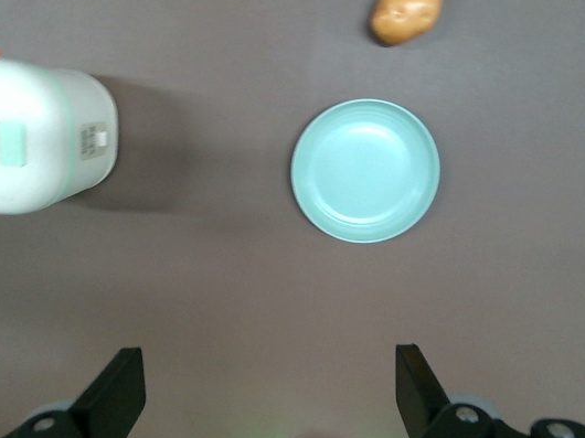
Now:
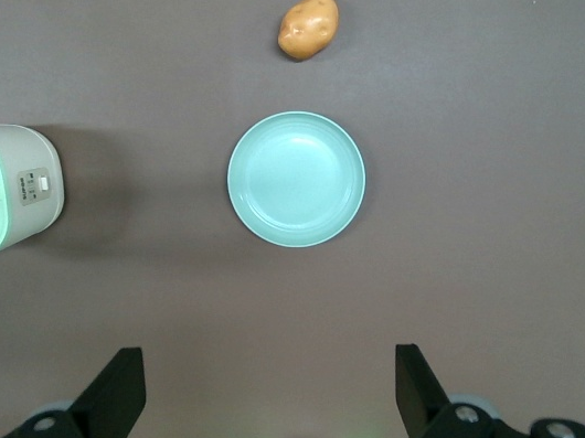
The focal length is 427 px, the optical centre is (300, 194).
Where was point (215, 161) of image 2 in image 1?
[280, 140]
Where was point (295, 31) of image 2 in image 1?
[394, 13]
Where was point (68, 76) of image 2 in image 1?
[138, 27]
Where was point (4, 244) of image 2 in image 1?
[58, 198]
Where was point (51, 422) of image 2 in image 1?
on the gripper
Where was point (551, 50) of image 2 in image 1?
out of view
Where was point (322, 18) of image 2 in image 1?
[426, 3]
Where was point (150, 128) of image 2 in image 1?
[217, 95]
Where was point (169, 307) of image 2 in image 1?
[208, 283]
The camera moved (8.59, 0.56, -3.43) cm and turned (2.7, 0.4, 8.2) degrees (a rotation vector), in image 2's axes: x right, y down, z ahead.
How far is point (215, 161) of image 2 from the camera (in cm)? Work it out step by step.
In image 1: (280, 140)
Lens distortion: small
Corrected for the turn = (280, 140) rotated by (-2.7, -0.4, -8.2) degrees = (271, 164)
Disparity in x = 271 − 215 = 56 px
Pixels from centre = 271 − 300 = -29 px
Depth = (focal length × move right − pixels from centre × move ahead) ÷ disparity = (427 × 8.59 − (-29) × (-3.43)) ÷ 56 = (3667.93 − 99.47) ÷ 56 = 3568.46 ÷ 56 = 63.7 cm
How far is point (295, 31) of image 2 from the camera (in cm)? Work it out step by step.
In image 1: (394, 13)
Lens distortion: small
Corrected for the turn = (394, 13) rotated by (-2.7, -0.4, -8.2) degrees = (364, 25)
Disparity in x = 364 − 295 = 69 px
Pixels from centre = 364 − 300 = 64 px
Depth = (focal length × move right − pixels from centre × move ahead) ÷ disparity = (427 × 8.59 − 64 × (-3.43)) ÷ 69 = (3667.93 − (-219.52)) ÷ 69 = 3887.45 ÷ 69 = 56.3 cm
